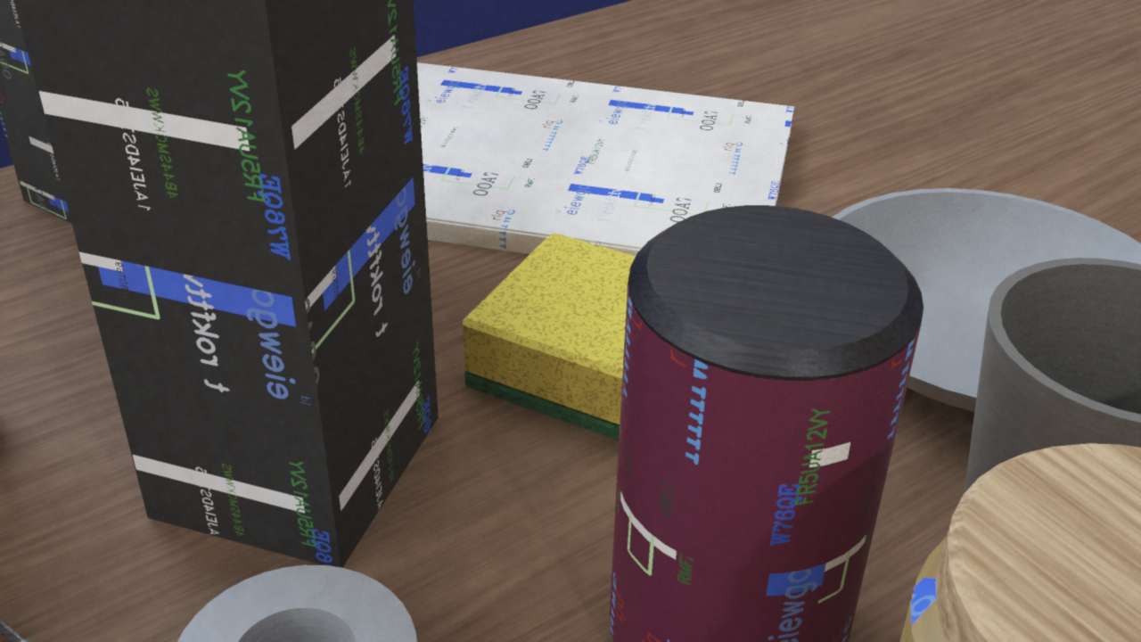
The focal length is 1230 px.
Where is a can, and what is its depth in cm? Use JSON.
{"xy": [756, 425], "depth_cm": 26.0}
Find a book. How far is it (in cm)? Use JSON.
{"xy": [586, 158], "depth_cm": 54.9}
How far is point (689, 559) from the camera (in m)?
0.289
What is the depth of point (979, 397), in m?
0.315
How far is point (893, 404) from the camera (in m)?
0.271
